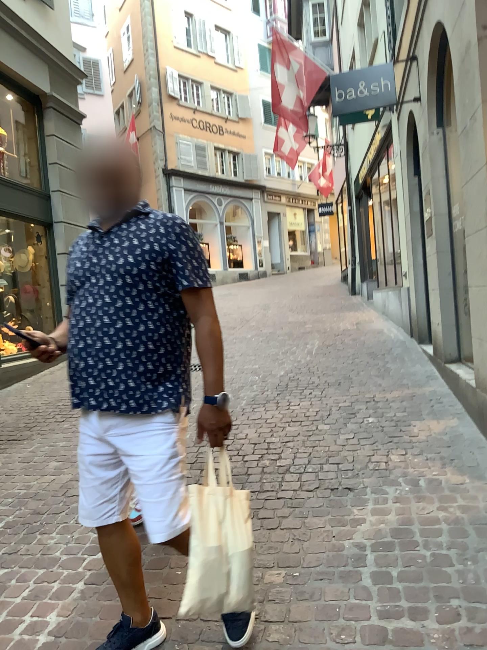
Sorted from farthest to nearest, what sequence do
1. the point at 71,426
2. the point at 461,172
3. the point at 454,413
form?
1. the point at 71,426
2. the point at 454,413
3. the point at 461,172

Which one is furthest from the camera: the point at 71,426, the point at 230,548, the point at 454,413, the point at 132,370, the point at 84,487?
the point at 71,426

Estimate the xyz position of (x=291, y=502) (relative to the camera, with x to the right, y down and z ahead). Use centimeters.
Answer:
(25, 94, 274)

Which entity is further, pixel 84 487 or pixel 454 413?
pixel 454 413

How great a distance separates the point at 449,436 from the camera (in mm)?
3416

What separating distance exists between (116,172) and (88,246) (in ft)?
0.84

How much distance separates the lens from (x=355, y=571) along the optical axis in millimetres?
2107

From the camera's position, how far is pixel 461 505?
253 cm

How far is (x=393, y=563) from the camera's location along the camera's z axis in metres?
2.13

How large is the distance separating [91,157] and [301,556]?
1.75 meters

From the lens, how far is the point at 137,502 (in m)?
1.78

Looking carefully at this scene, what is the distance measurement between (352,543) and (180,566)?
28.9 inches

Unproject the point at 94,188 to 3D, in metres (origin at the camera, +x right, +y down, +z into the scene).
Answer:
(-0.49, -0.43, 1.77)

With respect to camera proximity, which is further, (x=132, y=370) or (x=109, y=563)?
(x=109, y=563)

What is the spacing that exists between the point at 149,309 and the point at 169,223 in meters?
0.28

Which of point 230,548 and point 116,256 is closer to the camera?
point 230,548

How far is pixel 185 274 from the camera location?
1.69 metres

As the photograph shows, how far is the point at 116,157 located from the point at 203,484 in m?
1.04

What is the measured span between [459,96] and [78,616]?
3306 mm

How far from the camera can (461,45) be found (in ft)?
10.1

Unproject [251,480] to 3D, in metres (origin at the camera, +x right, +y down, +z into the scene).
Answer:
(0.05, 0.93, 3.09)

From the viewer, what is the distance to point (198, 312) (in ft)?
5.55

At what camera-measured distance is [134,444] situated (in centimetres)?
169
